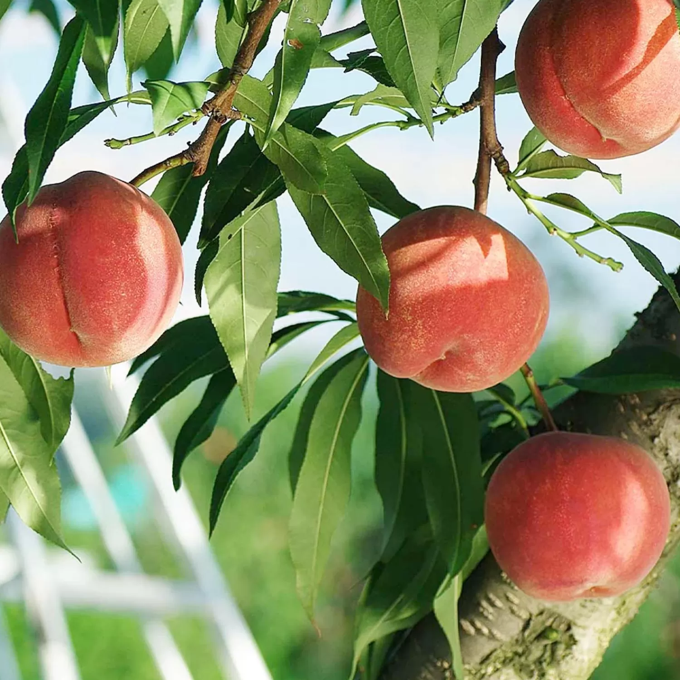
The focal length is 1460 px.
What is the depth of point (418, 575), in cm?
70.5
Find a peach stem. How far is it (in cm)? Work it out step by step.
Pixel: (538, 398)
Endpoints: (523, 365), (554, 431)
Apparent size = sqrt((554 - 523)**2 + (431 - 365)**2) = 73 px
Actual size ~ 3.4 cm
Depth = focal length * actual size / apparent size = 1460 * 3.4 / 73 = 68.0 cm
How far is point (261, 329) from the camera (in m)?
0.553
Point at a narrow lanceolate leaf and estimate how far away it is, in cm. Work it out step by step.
Pixel: (326, 475)
Endpoints: (308, 614), (351, 353)
Apparent size = sqrt((351 - 308)**2 + (614 - 353)**2) = 265 px
Actual size ~ 12.9 cm
Depth = focal length * actual size / apparent size = 1460 * 12.9 / 265 = 71.1 cm
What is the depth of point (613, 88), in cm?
51.6
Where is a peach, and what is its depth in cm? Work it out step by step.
Pixel: (455, 302)
Endpoints: (412, 378), (497, 224)
Apparent size = sqrt((497 - 412)**2 + (378 - 224)**2) = 176 px
Actual size ~ 6.7 cm
Depth = focal length * actual size / apparent size = 1460 * 6.7 / 176 = 55.6 cm
